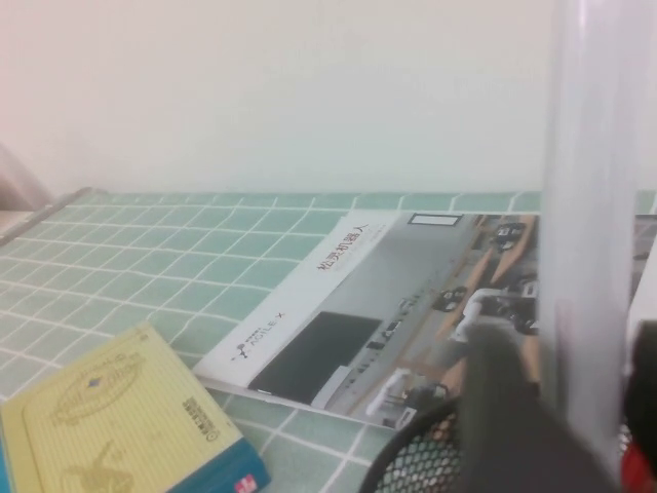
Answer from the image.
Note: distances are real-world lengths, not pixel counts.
(1) How far would I have to move to get from point <371, 42> to point <392, 351> in a straight line? No need to be exact.
Solution: 0.26 meters
(2) camera to point <371, 42> distance pls
No need to be exact.
Solution: 0.51 meters
(3) From the camera, how far is point <481, 232>? No need to be exact.
Solution: 0.48 meters
(4) Compared with point <495, 455>, is point <392, 351> closer to the camera? Write 1 for yes and 0 for no.
Solution: 0
(5) Point <481, 232> from point <495, 455>, distance? No need to be exact.
Solution: 0.45 meters
(6) How much distance separates the camera from point <22, 382>? No need to be exact.
Solution: 0.51 meters
(7) What is the distance between the camera and point <309, 17>? No need to be exact.
Solution: 0.53 meters
